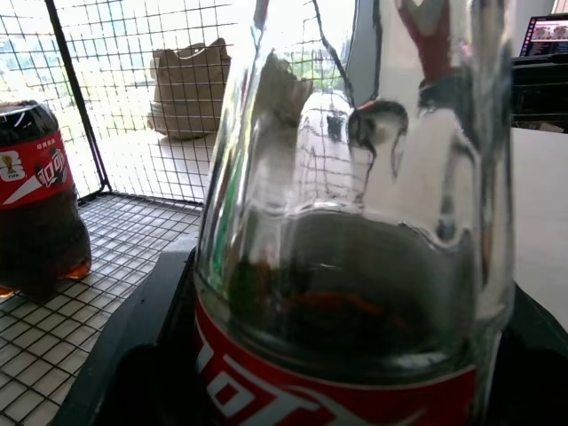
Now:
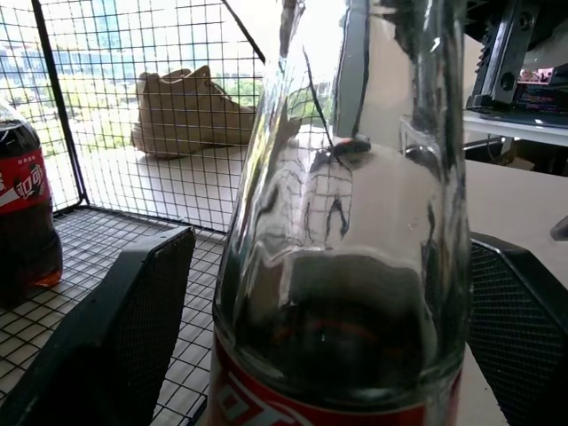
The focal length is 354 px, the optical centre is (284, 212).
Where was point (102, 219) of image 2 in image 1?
[126, 205]
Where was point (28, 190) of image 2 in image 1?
[51, 177]
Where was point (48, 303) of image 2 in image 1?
[80, 297]
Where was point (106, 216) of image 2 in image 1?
[130, 202]
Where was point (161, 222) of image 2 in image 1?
[188, 206]
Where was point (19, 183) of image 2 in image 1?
[41, 169]
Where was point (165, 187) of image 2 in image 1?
[190, 169]
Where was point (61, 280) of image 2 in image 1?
[91, 271]
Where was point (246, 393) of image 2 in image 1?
on the gripper
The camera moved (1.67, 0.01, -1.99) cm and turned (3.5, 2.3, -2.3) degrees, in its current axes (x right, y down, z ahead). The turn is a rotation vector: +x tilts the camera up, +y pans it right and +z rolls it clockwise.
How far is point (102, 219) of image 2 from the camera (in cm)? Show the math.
Match in image 1: (126, 205)
Lens distortion: small
Corrected for the turn = (126, 205) rotated by (-3.5, -2.3, 2.3) degrees = (109, 220)
Disparity in x = 109 − 102 = 7 px, too small to triangulate
Depth by eye ≈ 34.6 cm
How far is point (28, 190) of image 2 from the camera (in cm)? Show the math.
Match in image 1: (51, 177)
Lens distortion: small
Corrected for the turn = (51, 177) rotated by (-3.5, -2.3, 2.3) degrees = (33, 188)
Disparity in x = 33 − 28 = 5 px, too small to triangulate
Depth by eye ≈ 20.7 cm
